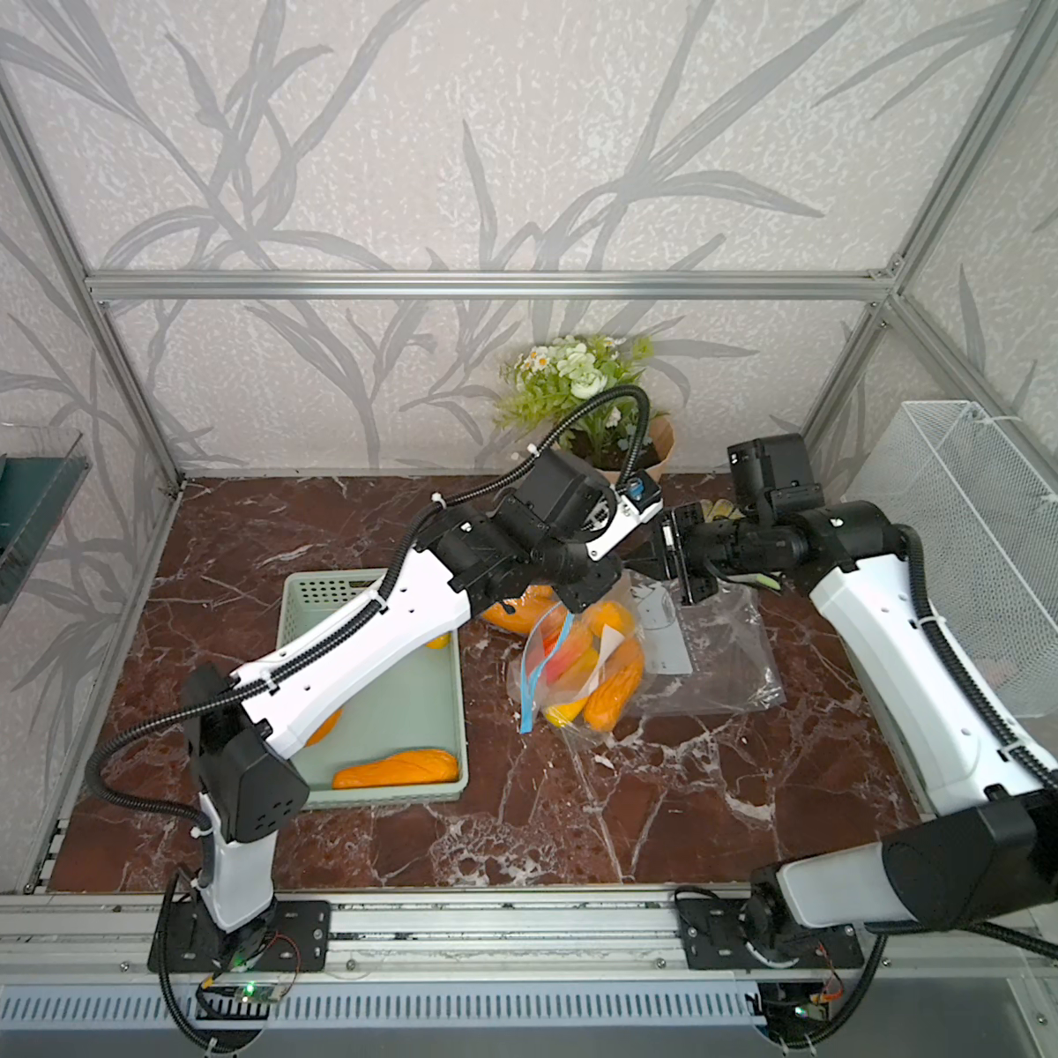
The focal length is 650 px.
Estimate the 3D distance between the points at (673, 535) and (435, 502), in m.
0.261
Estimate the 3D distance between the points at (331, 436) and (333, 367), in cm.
15.7
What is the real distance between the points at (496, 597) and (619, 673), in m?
0.468
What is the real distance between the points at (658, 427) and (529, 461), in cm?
59.6
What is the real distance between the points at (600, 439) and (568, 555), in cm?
46.4
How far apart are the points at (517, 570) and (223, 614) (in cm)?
68.0
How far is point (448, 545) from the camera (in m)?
0.514
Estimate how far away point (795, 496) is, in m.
0.579
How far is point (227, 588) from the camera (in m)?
1.069
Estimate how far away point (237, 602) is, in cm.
105.4
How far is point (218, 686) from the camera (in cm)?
46.3
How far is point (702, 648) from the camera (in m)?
0.997
